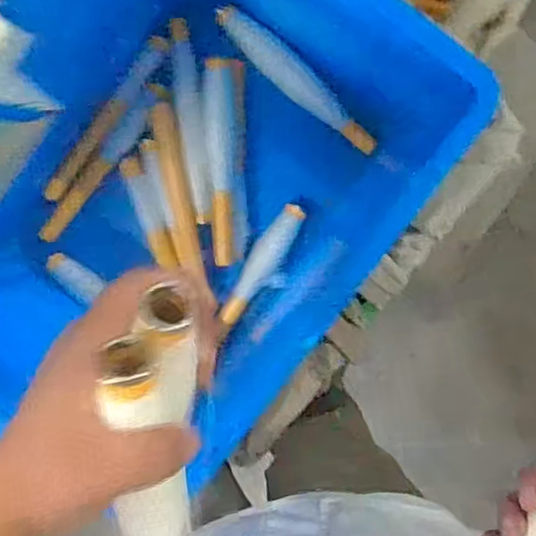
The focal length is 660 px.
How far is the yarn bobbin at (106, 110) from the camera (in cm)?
68.2
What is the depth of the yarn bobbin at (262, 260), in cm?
70.0
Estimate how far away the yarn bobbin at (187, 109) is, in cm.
66.6
